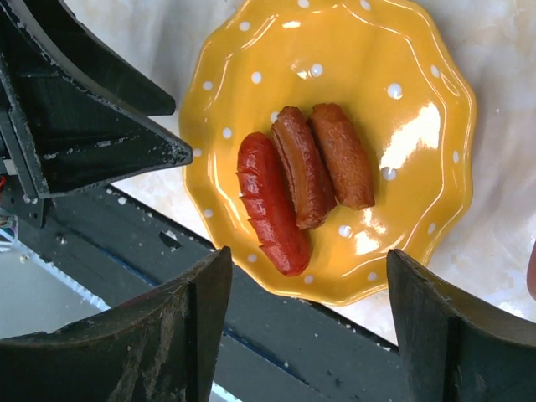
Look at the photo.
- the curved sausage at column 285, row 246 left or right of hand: left
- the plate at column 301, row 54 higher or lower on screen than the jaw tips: higher
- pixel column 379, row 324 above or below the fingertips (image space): below
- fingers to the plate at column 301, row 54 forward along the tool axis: 13 cm
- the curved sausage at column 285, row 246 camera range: 23 cm
